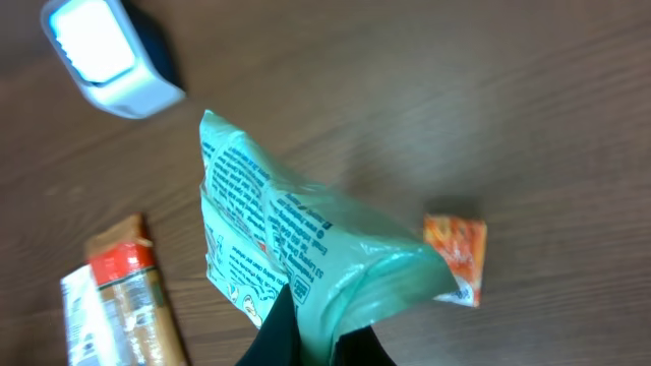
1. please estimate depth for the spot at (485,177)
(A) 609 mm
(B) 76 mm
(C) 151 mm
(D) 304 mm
(D)
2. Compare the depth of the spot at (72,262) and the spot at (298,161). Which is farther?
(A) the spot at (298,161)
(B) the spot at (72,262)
(B)
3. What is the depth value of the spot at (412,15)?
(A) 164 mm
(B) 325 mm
(B)
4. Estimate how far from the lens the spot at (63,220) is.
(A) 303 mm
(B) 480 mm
(B)
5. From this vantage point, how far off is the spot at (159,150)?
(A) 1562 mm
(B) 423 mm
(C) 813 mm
(B)
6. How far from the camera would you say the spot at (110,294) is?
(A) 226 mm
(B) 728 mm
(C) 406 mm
(C)
